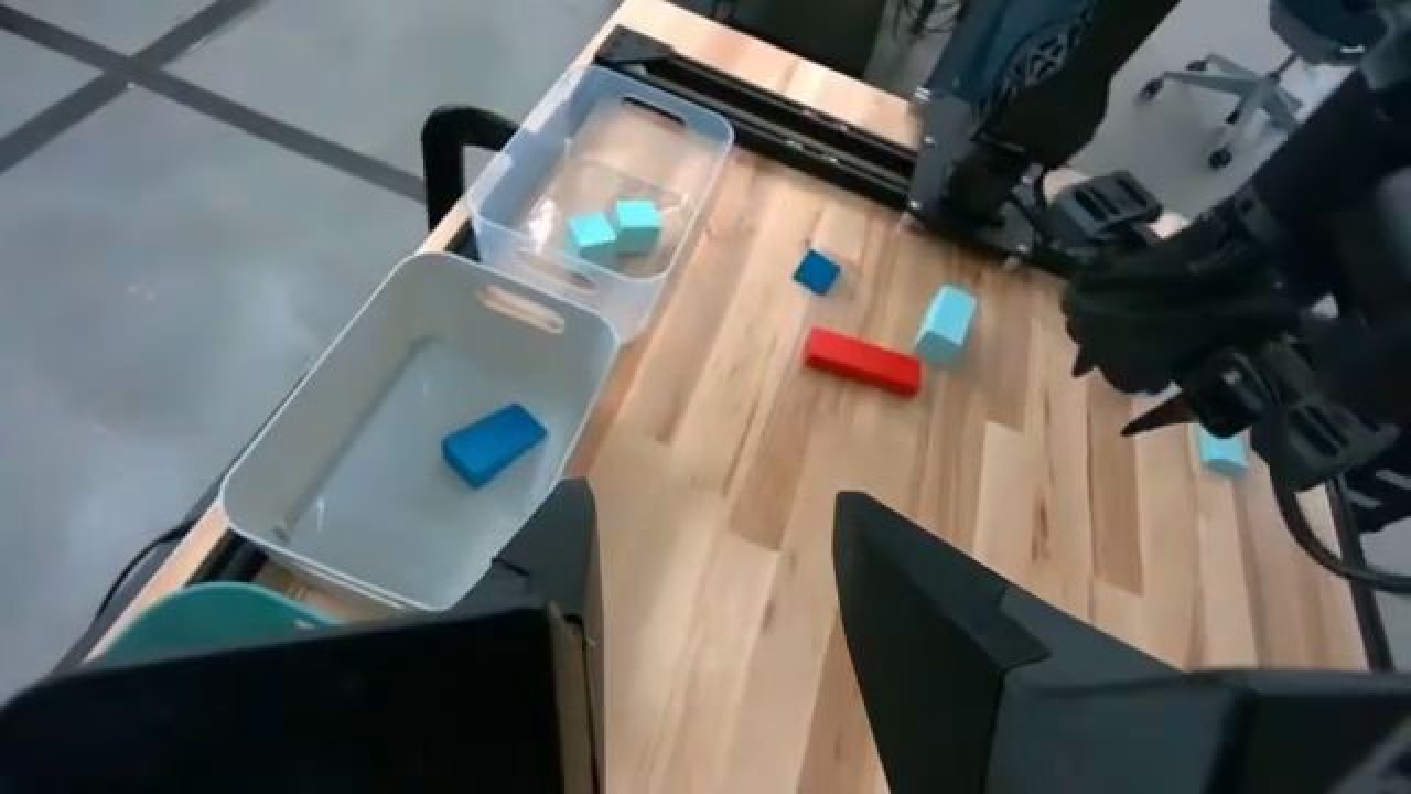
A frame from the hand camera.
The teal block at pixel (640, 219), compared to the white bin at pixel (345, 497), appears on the right side in the image.
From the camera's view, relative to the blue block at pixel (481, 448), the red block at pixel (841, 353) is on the right.
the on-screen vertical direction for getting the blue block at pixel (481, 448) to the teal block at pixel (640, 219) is up
